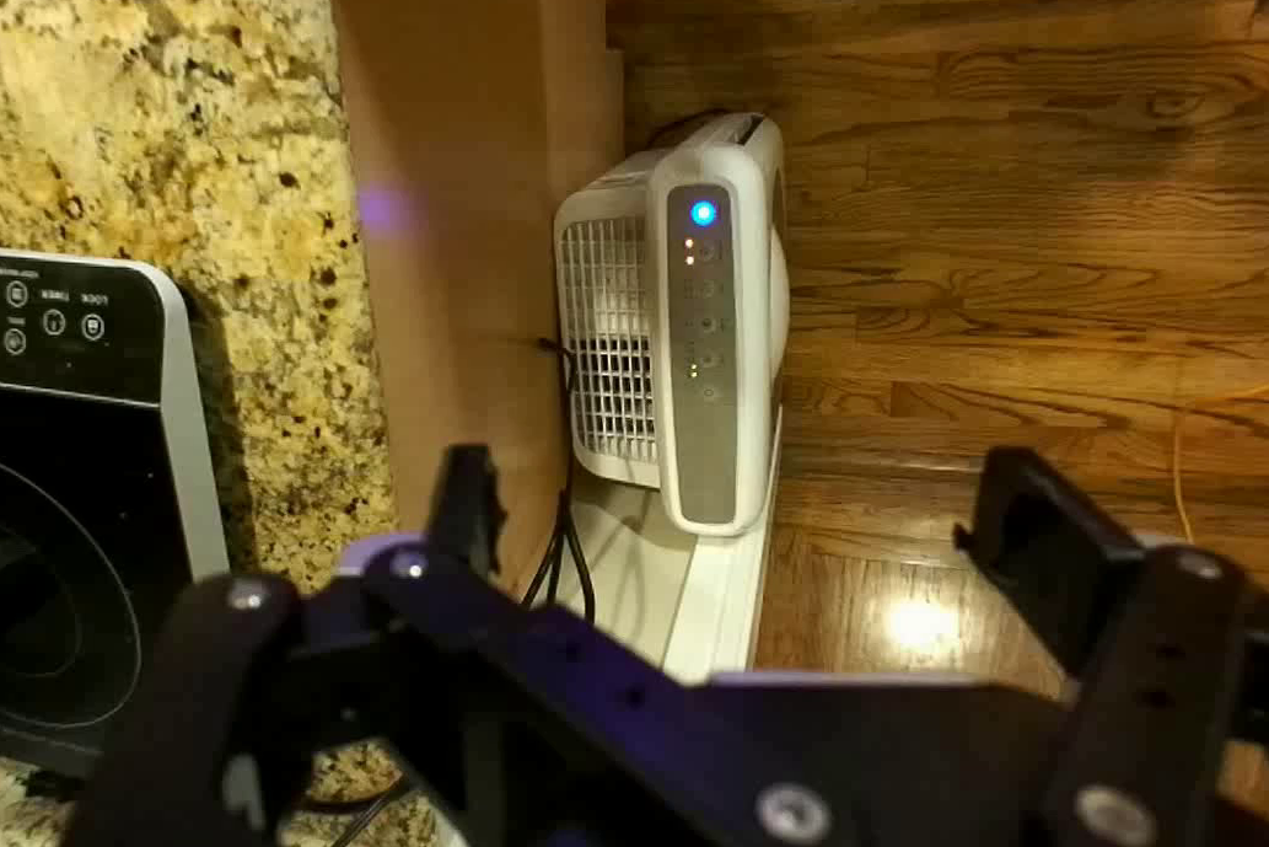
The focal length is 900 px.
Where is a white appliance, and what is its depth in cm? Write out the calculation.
Location: (672, 285)
Opposite edges: (666, 149), (682, 529)
Size in pixels = √((682 − 666)² + (529 − 149)²) = 380 px
Actual size ≈ 40.8 cm
Depth = focal length × actual size / size in pixels = 900 × 40.8 / 380 = 96.6 cm
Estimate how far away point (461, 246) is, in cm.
65.7
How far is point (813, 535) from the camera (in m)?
1.520
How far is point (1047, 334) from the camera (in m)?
1.300
